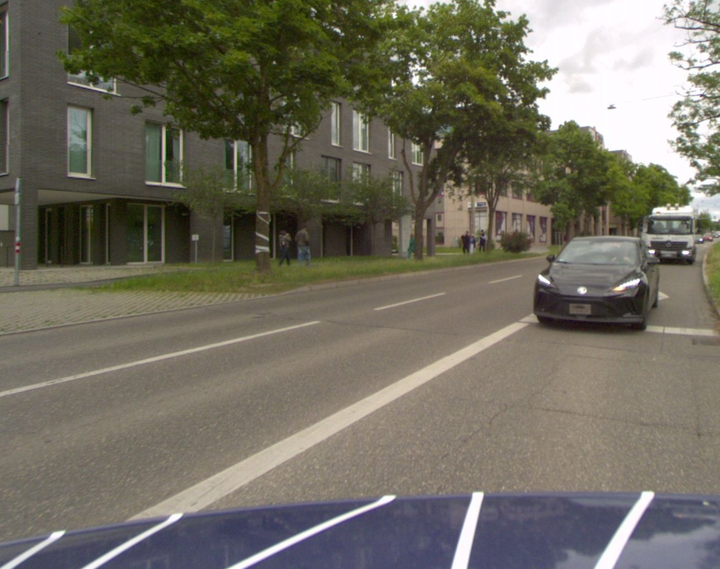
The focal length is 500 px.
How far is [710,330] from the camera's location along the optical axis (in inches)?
313

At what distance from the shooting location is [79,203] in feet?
85.1

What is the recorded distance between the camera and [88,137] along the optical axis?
2188 cm

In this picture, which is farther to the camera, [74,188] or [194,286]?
[74,188]

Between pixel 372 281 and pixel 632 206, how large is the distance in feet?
184

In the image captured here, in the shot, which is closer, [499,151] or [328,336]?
[328,336]

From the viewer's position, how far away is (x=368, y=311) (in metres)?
10.8

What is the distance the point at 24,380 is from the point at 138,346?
152 cm

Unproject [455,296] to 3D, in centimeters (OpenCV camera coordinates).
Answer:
(254, 31, 1272)

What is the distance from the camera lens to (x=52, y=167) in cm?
2093

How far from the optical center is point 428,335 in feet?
27.0

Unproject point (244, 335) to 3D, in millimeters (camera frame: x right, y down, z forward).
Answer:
(-1680, 776, 8772)

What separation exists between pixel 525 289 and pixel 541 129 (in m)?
10.1

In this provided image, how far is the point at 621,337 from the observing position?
25.8 ft

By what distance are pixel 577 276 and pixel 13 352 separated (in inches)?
333

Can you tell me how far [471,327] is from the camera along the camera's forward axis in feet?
28.5

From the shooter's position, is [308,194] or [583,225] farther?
[583,225]

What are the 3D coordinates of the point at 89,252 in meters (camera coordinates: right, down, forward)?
(-13.77, -1.92, 31.25)

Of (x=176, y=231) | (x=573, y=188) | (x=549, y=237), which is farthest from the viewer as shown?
(x=549, y=237)

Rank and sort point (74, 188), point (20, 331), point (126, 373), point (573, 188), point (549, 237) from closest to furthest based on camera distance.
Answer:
point (126, 373) → point (20, 331) → point (74, 188) → point (573, 188) → point (549, 237)

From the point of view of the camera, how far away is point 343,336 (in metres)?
8.43

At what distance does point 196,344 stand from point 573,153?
137 ft

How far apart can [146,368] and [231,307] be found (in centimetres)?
471
